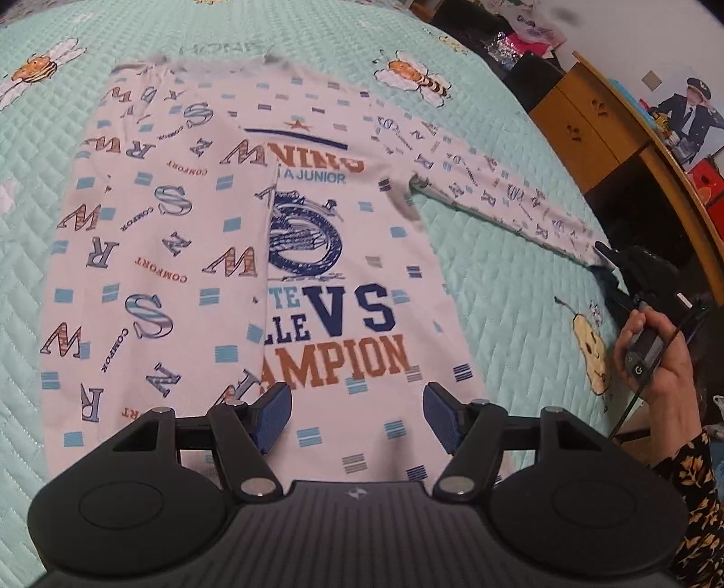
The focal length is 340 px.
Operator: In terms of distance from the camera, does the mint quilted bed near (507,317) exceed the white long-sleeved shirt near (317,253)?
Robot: yes
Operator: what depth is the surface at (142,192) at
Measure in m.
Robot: Approximately 0.190 m.
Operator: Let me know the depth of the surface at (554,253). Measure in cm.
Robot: Roughly 35.6 cm from the viewpoint.
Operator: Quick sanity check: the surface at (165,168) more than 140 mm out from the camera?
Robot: yes
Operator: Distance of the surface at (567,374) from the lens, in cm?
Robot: Roughly 27.2 cm from the viewpoint.
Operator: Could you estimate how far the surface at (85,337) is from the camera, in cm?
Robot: That's 14.3 cm.
